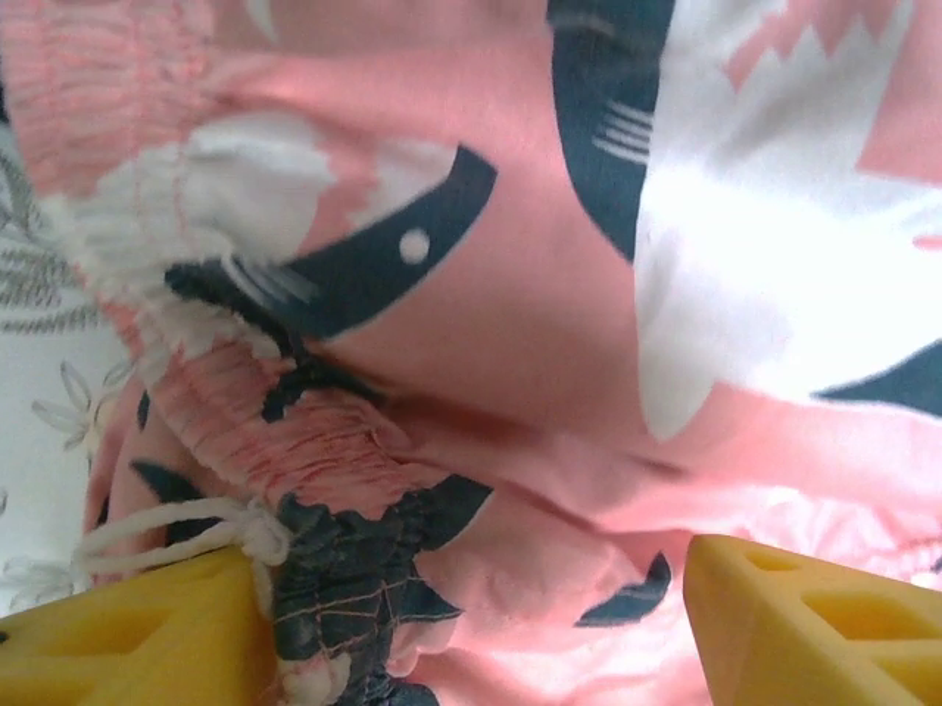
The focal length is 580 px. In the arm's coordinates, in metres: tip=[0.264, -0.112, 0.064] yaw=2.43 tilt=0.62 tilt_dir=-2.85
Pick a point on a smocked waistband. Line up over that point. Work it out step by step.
Smocked waistband: pixel (280, 428)
Where the gripper would land: (473, 553)
Error right in the image ≈ -0.032 m
Error up in the image ≈ 0.023 m
Image right, in the arm's axes = (cos(yaw), sin(yaw)) = (cos(2.43), sin(2.43)) = (-0.757, 0.653)
Image up, in the arm's axes = (-sin(yaw), cos(yaw)) = (-0.653, -0.757)
Move = error right × image right + error up × image up = -0.032 × (-0.757, 0.653) + 0.023 × (-0.653, -0.757) = (0.009, -0.038) m
New position = tip + move = (0.264, -0.112) + (0.009, -0.038) = (0.273, -0.150) m
Length of the move = √(0.009² + (-0.038)²) = 0.039 m
Lined up before moving (within 0.02 m)? 0.039 ≥ 0.02, so no
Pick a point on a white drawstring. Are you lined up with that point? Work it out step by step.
White drawstring: pixel (262, 533)
Where the gripper would land: (473, 553)
Error right in the image ≈ -0.034 m
Error up in the image ≈ 0.009 m
Image right, in the arm's axes = (cos(yaw), sin(yaw)) = (cos(2.43), sin(2.43)) = (-0.757, 0.653)
Image up, in the arm's axes = (-sin(yaw), cos(yaw)) = (-0.653, -0.757)
Move = error right × image right + error up × image up = -0.034 × (-0.757, 0.653) + 0.009 × (-0.653, -0.757) = (0.020, -0.029) m
New position = tip + move = (0.264, -0.112) + (0.020, -0.029) = (0.284, -0.141) m
Length of the move = √(0.020² + (-0.029)²) = 0.035 m
Lined up (within 0.02 m)? 0.035 ≥ 0.02, so no
